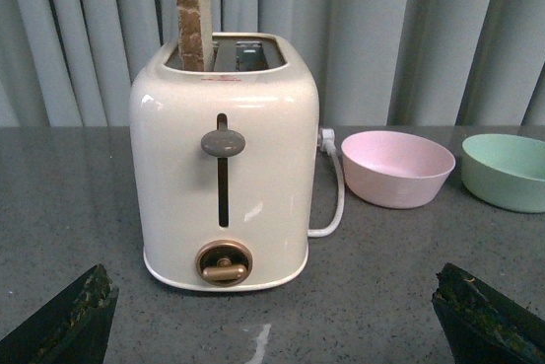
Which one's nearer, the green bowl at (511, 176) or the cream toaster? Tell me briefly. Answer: The cream toaster, by the look of it.
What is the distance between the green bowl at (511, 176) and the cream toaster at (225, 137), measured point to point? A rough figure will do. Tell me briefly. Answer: Somewhere around 33cm.
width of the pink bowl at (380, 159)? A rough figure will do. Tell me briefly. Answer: 10cm, roughly.
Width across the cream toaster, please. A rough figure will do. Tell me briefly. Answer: Around 12cm, I'd say.
